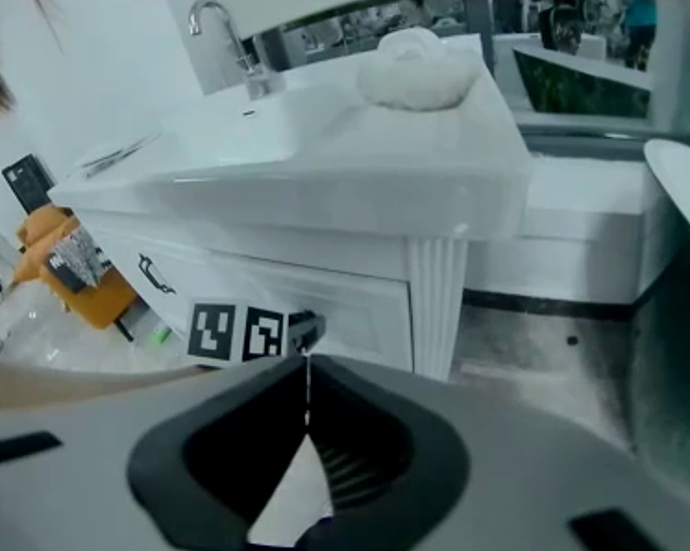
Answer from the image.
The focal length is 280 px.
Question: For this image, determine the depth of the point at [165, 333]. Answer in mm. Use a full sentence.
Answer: The distance from the camera to the point at [165, 333] is 1096 mm.

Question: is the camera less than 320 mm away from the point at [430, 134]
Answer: yes

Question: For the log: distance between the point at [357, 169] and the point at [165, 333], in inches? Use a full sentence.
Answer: The 3D distance between the point at [357, 169] and the point at [165, 333] comes to 50.0 in.

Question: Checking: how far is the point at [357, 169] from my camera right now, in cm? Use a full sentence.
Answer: From the lens, the point at [357, 169] is about 15.8 cm away.

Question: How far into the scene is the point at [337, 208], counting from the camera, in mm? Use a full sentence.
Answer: From where the picture was taken, the point at [337, 208] is about 180 mm away.

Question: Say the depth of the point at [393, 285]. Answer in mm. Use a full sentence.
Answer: The range from the camera to the point at [393, 285] is 279 mm.

